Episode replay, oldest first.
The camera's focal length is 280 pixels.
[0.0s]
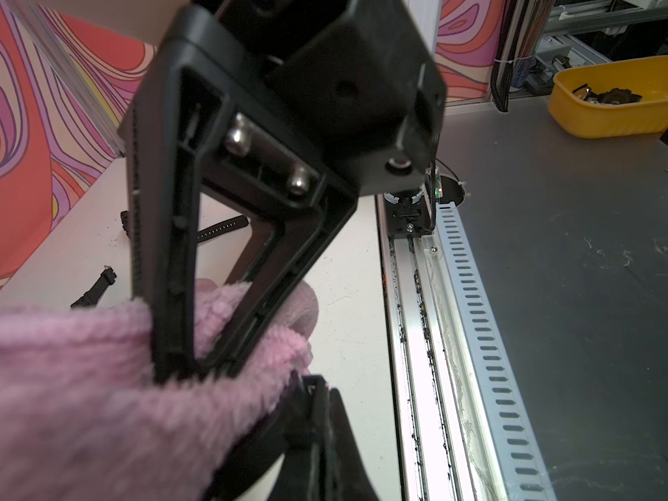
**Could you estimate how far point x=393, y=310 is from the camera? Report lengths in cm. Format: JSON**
{"answer_cm": 38.4}

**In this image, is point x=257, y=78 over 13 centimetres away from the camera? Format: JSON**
{"answer": false}

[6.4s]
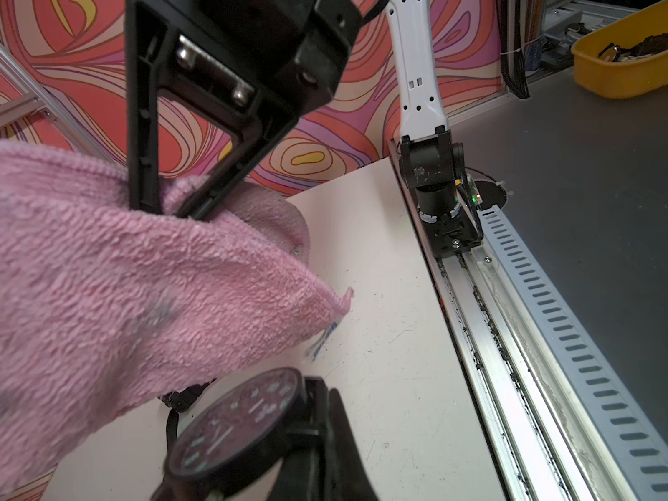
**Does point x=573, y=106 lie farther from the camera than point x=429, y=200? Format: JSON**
{"answer": true}

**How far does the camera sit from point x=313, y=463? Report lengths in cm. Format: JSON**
{"answer_cm": 6.5}

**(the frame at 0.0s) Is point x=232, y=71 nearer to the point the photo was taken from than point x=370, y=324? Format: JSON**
{"answer": true}

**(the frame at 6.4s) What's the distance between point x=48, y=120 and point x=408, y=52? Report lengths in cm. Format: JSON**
{"answer_cm": 83.7}

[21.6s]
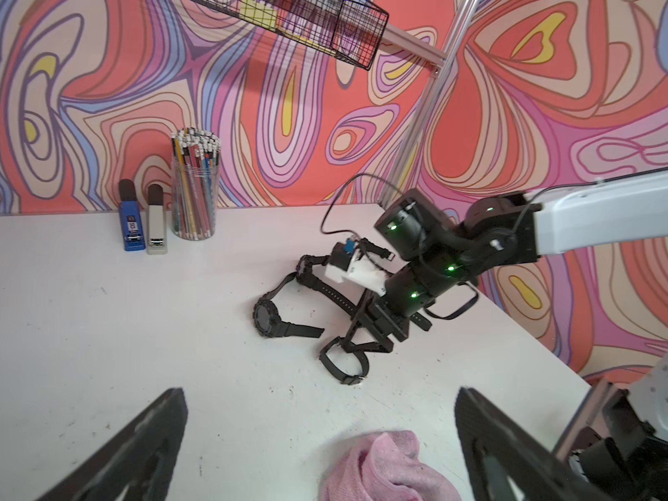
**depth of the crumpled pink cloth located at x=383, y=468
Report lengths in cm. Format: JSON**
{"answer_cm": 30.1}

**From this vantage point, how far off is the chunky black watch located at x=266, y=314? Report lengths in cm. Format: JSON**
{"answer_cm": 43.2}

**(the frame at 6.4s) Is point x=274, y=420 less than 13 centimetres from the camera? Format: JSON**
{"answer": true}

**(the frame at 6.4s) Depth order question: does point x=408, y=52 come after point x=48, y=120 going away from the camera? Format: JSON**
{"answer": false}

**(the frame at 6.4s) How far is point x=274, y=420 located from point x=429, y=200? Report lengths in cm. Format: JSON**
{"answer_cm": 41.8}

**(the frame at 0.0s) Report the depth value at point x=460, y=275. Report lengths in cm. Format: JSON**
{"answer_cm": 40.3}

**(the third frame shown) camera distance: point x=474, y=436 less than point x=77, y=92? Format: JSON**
{"answer": true}

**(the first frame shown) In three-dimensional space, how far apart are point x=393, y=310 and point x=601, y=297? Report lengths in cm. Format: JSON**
{"answer_cm": 24.9}

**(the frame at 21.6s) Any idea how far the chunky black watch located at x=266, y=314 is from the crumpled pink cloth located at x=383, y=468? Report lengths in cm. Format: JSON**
{"answer_cm": 23.7}

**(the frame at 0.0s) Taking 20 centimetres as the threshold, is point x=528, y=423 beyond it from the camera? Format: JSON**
{"answer": true}

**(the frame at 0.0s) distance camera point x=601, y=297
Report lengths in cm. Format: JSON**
{"answer_cm": 36.3}

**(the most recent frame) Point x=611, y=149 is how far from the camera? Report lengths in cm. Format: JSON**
{"answer_cm": 60.4}

